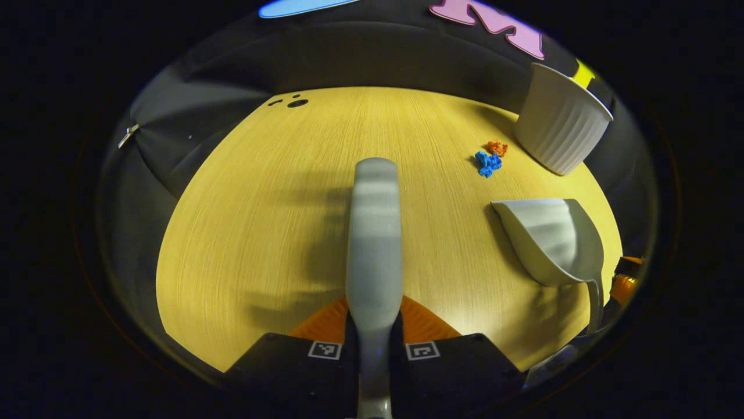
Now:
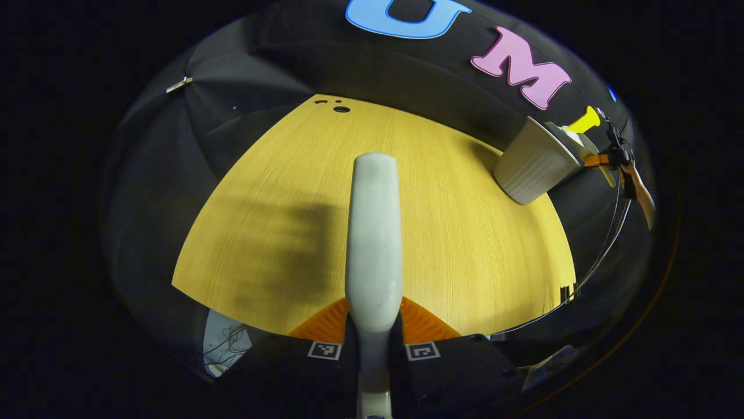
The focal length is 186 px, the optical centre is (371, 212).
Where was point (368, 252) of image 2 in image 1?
moved
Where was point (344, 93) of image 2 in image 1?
[304, 85]
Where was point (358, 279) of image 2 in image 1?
moved
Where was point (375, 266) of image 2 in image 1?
moved
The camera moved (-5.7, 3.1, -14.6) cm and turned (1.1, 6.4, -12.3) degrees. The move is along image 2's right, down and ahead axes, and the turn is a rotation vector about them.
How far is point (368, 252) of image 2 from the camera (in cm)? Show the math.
In image 1: it moved, so can't triangulate
Estimated depth: about 10.9 cm
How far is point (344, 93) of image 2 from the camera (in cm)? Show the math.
In image 1: (304, 85)
Lens distortion: too large to triangulate
Estimated depth: about 53.4 cm
